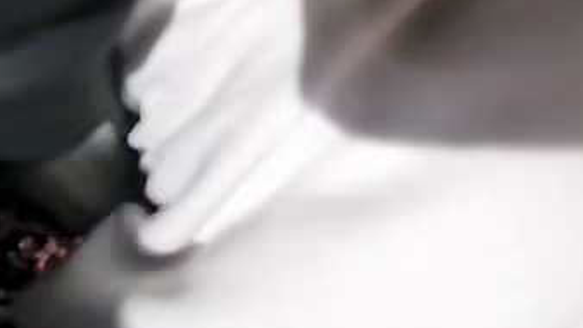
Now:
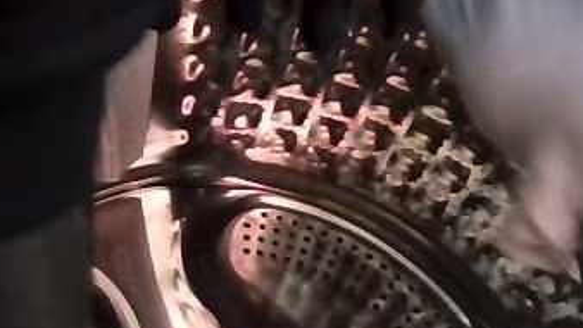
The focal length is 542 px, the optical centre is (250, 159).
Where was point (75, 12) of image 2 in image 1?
on the gripper
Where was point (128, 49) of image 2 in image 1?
on the gripper
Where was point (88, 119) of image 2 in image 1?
on the gripper
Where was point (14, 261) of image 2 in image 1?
on the gripper
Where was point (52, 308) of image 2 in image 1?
on the gripper
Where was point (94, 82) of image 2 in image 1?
on the gripper
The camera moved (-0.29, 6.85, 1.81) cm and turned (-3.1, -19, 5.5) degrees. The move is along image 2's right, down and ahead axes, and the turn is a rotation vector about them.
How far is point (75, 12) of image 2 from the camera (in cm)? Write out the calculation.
Same point in image 1: it moves with the camera, so can't triangulate
Depth by eye ≈ 5.4 cm
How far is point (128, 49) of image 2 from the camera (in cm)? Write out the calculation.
Same point in image 1: it moves with the camera, so can't triangulate
Depth by eye ≈ 6.1 cm
